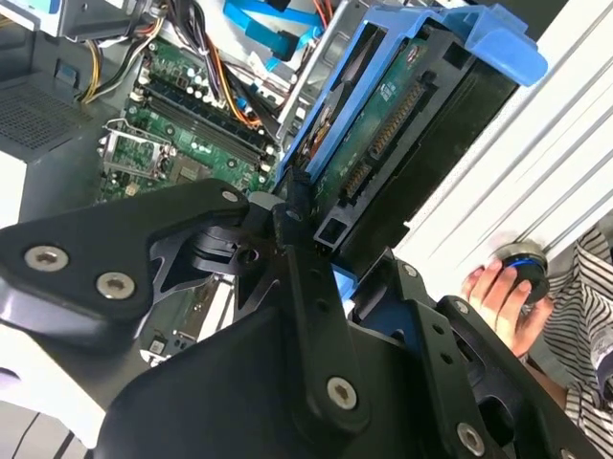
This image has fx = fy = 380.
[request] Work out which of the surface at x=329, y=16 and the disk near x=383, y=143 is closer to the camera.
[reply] disk near x=383, y=143
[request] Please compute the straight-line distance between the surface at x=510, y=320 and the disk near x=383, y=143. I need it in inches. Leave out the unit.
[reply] 17.4
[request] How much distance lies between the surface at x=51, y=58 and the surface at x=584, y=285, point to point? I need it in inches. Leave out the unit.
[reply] 33.0
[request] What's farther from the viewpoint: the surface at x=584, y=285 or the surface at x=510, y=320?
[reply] surface at x=584, y=285
